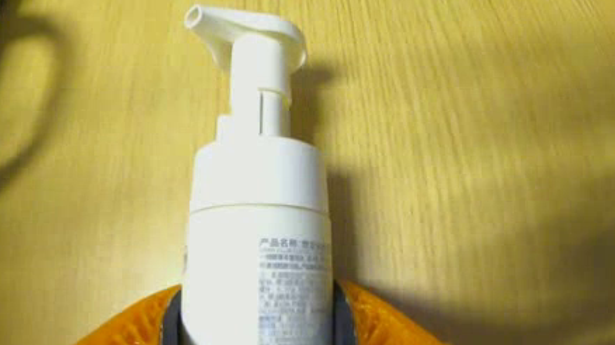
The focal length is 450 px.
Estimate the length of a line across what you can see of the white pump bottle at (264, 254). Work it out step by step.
Real size ≈ 4.2 cm
Opposite edges: (186, 253), (331, 255)
Size in the image = sqrt((331 - 186)^2 + (255 - 253)^2) = 145 px
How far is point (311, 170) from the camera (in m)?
0.137
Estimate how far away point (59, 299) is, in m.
0.189
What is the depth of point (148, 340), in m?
0.106
